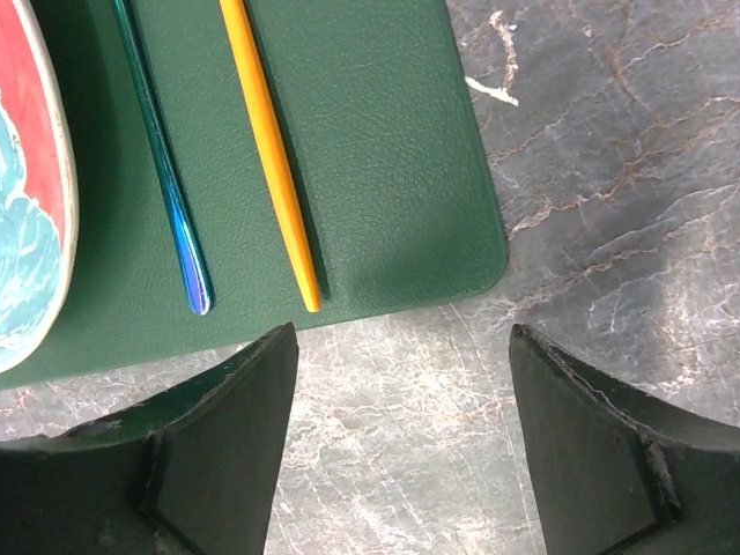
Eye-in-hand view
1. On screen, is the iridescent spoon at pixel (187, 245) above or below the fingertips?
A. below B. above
B
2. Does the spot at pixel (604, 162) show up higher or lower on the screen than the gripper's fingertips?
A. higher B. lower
A
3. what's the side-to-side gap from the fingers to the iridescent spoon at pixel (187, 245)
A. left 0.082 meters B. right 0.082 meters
A
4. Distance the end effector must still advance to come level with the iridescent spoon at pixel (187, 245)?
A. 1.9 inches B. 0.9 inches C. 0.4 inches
A
